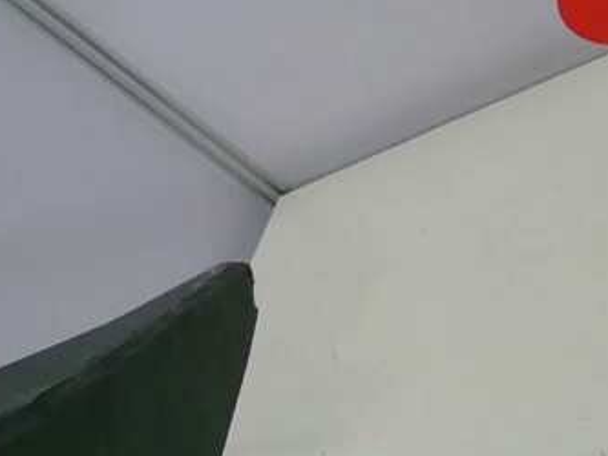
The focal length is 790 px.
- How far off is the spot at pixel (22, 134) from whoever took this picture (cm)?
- 105.4 cm.
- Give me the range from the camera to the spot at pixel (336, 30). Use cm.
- 98.1 cm from the camera.
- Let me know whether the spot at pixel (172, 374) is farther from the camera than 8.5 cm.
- yes
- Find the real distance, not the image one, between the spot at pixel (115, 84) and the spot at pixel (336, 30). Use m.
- Looks like 0.337 m.
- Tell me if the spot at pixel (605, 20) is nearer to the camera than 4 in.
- no
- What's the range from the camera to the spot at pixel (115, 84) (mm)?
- Roughly 1148 mm from the viewpoint.
